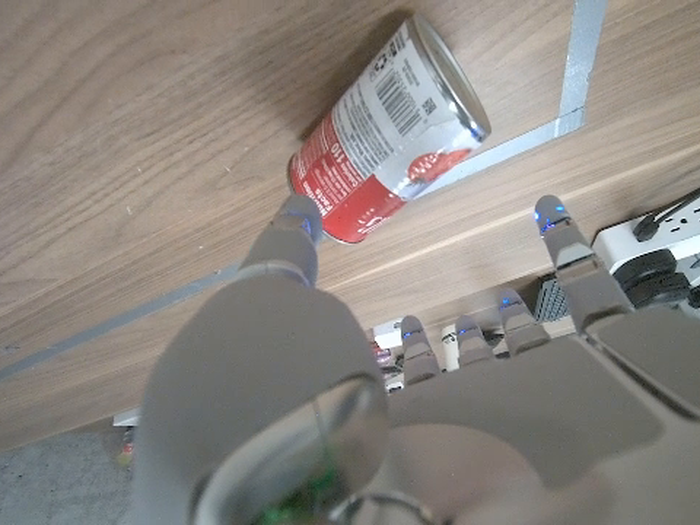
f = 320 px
distance from camera to the power strip at (674, 232)? Round it. About 34 centimetres.
The soup can at (388, 130) vs the point at (102, 474), which is nearer the lens? The soup can at (388, 130).
Where along the depth axis is the point at (172, 219), counting from the camera? Round it. About 27 centimetres.
From the camera's point of view, which is nearer: the point at (597, 61) or the point at (543, 180)? The point at (597, 61).
Depth estimate for the point at (94, 70), please. Round it. About 18 centimetres.
Work out how far the point at (13, 86) is from the camera's viewpoint. Round it. About 18 centimetres.
